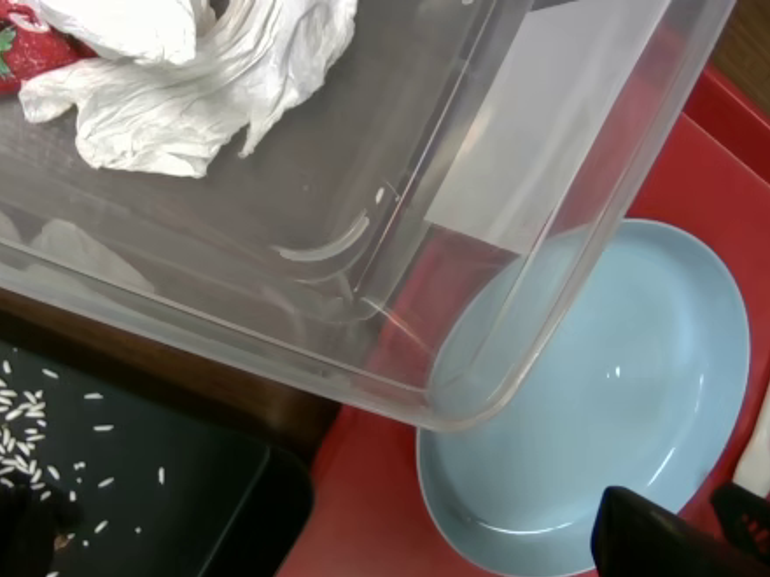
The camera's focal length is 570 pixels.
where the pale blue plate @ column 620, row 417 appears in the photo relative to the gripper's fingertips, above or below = above
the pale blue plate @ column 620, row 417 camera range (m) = 0.299
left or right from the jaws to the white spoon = right
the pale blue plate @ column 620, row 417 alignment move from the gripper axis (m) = right by 0.158, down by 0.107
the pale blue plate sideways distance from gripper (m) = right by 0.158
